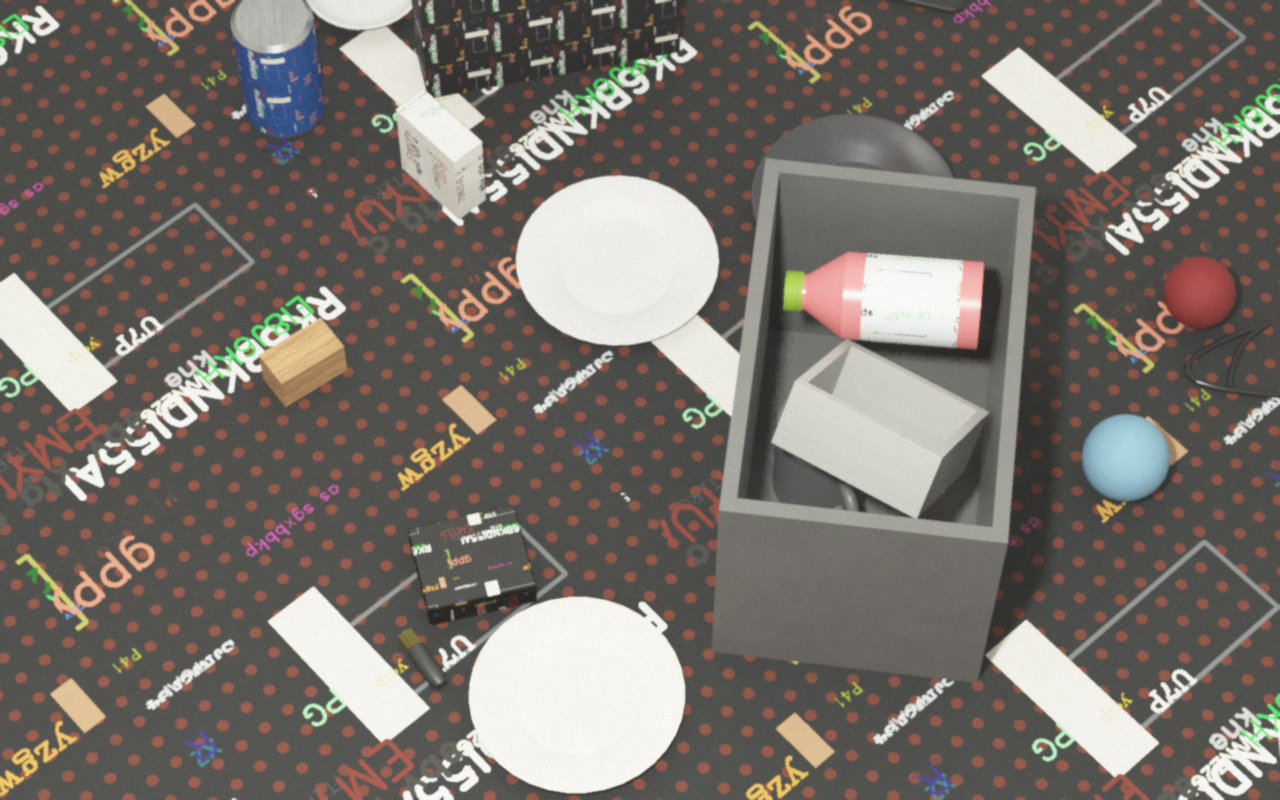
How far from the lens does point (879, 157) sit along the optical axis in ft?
8.496

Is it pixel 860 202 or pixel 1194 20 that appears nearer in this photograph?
pixel 860 202

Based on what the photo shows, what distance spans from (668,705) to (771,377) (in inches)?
11.89

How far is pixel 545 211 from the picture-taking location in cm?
255.4

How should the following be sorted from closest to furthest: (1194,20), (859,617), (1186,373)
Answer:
1. (859,617)
2. (1186,373)
3. (1194,20)

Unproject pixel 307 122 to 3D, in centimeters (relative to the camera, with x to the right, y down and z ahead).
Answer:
(-27.5, -22.9, 259.8)

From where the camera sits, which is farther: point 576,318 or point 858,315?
point 576,318

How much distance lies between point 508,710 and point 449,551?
0.435ft

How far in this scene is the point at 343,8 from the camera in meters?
2.671

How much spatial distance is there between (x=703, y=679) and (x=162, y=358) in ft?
1.676

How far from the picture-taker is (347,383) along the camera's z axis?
2485mm

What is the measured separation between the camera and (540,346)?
2.503 m

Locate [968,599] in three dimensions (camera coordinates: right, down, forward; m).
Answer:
(0.234, 0.142, 2.241)

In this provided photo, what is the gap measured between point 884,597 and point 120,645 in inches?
22.78

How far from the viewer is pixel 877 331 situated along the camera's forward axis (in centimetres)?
229.6

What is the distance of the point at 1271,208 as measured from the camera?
2.574 metres

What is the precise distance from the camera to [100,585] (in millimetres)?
2392

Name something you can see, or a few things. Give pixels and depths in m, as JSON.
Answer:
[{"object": "ball", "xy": [1125, 457], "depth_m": 2.381}, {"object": "bottle", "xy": [892, 299], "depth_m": 2.283}]
